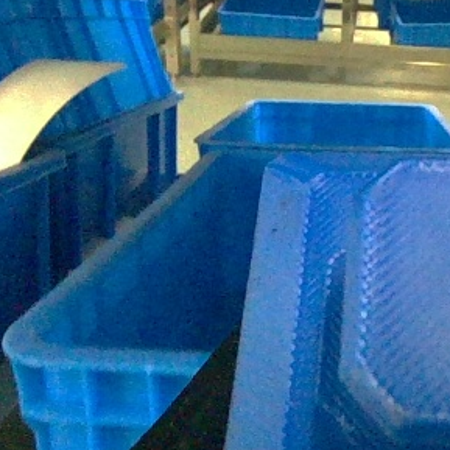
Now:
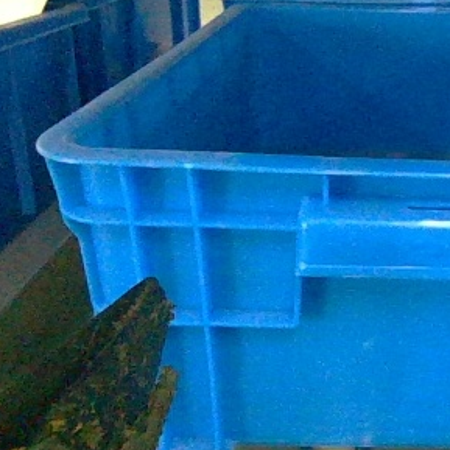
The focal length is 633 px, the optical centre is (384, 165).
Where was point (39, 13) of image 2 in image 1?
[18, 163]
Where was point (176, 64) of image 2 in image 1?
[146, 230]
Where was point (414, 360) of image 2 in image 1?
out of view
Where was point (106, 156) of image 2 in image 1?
[70, 357]
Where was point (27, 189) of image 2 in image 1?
out of view
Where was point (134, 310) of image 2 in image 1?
on the gripper
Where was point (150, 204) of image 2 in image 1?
[109, 404]
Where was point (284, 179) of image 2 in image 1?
hidden
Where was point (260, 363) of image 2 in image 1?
out of view
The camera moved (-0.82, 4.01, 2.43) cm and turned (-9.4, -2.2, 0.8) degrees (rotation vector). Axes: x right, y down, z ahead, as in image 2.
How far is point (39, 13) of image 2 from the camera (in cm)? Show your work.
Match in image 1: (18, 163)
Lens distortion: small
Without the rotation = (18, 163) rotated by (9.4, 2.2, -0.8) degrees = (44, 64)
Disparity in y = 64 - 13 = 51 px
Pixels from centre = 64 - 165 = -101 px
Depth = (focal length * move down - pixels from centre * move ahead) / disparity = (633 * 4.01 - (-101) * 2.43) / 51 = (2538.33 - (-245.43)) / 51 = 2783.76 / 51 = 54.6 cm
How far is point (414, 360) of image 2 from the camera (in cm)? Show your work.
Match in image 1: out of view, so can't triangulate
Depth ≈ 28.3 cm
